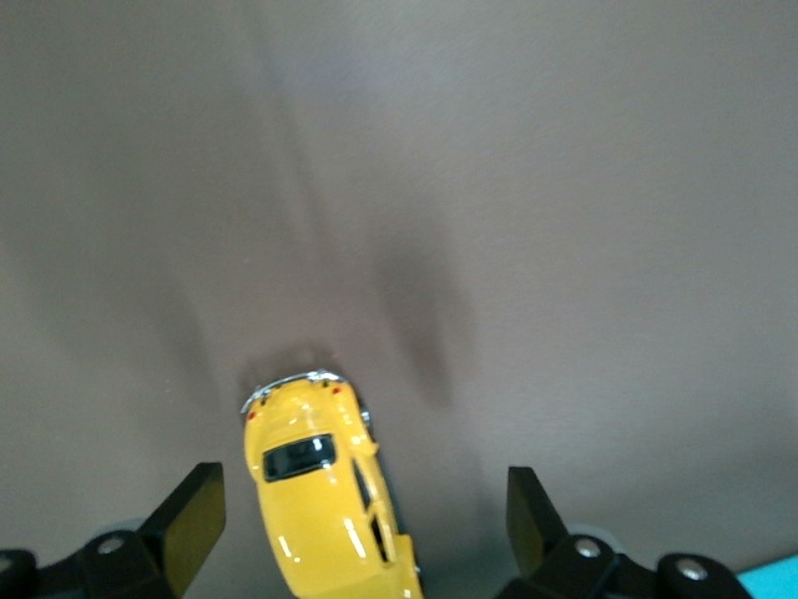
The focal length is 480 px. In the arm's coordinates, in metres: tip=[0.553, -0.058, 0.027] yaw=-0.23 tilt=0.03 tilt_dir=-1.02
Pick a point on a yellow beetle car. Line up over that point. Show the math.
Yellow beetle car: at (339, 545)
Spot straight below the gripper: (370, 467)
Offset right in the picture ≈ -0.010 m
Offset up in the picture ≈ -0.022 m
Picture right, in the arm's axes = (cos(yaw), sin(yaw)) = (cos(-0.23), sin(-0.23)) = (0.974, -0.228)
Picture up, in the arm's axes = (-sin(yaw), cos(yaw)) = (0.228, 0.974)
Move = offset right × picture right + offset up × picture up = -0.010 × (0.974, -0.228) + (-0.022) × (0.228, 0.974) = (-0.015, -0.019) m
New position = tip + move = (0.553, -0.058) + (-0.015, -0.019) = (0.538, -0.077) m
Distance to move = √((-0.015)² + (-0.019)²) = 0.024 m
Lined up to begin with (within 0.02 m)? 0.024 ≥ 0.02, so no
